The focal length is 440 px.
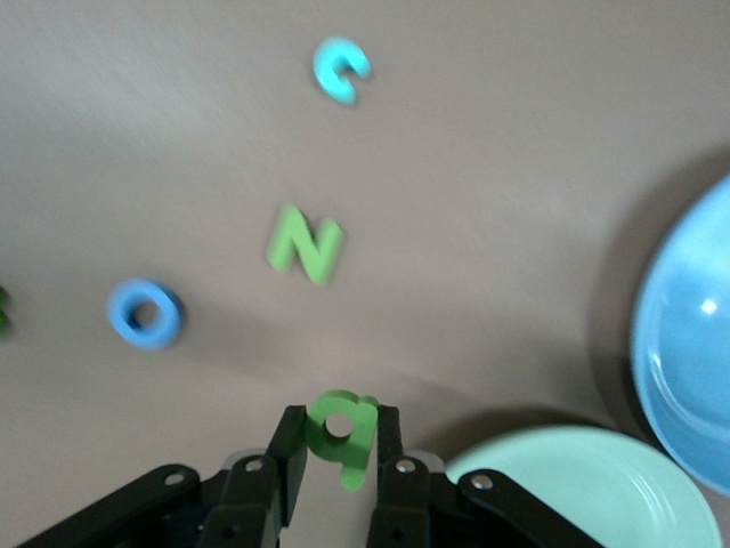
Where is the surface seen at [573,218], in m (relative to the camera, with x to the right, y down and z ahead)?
(0.111, -0.033, 0.239)

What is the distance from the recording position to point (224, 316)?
0.763ft

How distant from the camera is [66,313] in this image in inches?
8.91

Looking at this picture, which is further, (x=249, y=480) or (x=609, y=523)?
(x=609, y=523)

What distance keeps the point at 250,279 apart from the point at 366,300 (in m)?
0.062

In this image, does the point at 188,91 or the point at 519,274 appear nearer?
the point at 188,91

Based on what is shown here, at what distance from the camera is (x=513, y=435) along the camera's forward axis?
25.5cm

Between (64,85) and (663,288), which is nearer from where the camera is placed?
(64,85)

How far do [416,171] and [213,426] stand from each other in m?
0.175

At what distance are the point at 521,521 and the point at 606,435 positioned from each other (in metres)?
0.173

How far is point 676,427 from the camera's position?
24.8 centimetres

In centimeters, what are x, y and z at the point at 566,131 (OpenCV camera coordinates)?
(10.4, -7.7, 23.1)

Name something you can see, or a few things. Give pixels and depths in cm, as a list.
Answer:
- green plate (582, 491): 25.5 cm

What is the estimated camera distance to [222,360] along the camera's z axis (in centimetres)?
23.6

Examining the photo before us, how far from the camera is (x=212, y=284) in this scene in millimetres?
230

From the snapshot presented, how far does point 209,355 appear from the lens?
23.5 centimetres

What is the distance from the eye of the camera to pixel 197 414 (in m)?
0.240

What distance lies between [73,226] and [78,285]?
30mm
